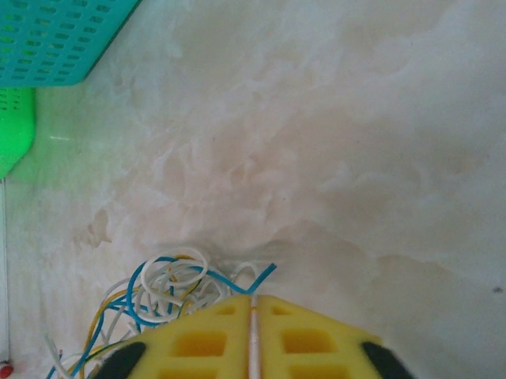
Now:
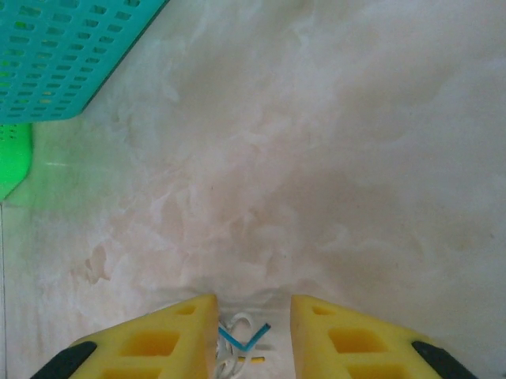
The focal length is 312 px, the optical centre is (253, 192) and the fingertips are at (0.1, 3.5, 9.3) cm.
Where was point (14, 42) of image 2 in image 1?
out of view
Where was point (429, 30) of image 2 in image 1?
out of view
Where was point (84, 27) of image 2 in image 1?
out of view
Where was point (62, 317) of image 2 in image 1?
[65, 284]
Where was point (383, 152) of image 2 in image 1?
[384, 86]
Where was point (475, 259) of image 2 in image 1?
[471, 180]
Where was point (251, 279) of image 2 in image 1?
[251, 225]
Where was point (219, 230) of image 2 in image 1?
[220, 180]
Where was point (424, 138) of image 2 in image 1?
[425, 67]
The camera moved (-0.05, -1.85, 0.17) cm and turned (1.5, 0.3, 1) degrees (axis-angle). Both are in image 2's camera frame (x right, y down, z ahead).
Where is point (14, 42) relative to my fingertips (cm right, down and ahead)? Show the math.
In image 1: out of view, so can't triangulate
Estimated depth ≈ 15.4 cm
Right of the camera = (x - centre x) · depth / focal length = (14 - 253) · 15.4 / 312 = -11.8 cm
Down from the camera = (y - centre y) · depth / focal length = (42 - 192) · 15.4 / 312 = -7.4 cm
From the fingertips = (right, down, depth) - fingertips = (-11.8, -7.4, 15.4) - (0.1, 3.5, 9.3) = (-11.9, -10.9, 6.1) cm
Between the fingers? no
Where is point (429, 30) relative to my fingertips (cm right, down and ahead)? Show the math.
In image 1: out of view, so can't triangulate
Estimated depth ≈ 8.4 cm
Right of the camera = (x - centre x) · depth / focal length = (429 - 253) · 8.4 / 312 = 4.7 cm
Down from the camera = (y - centre y) · depth / focal length = (30 - 192) · 8.4 / 312 = -4.4 cm
From the fingertips = (right, down, depth) - fingertips = (4.7, -4.4, 8.4) - (0.1, 3.5, 9.3) = (4.6, -7.9, -0.9) cm
Between the fingers? no
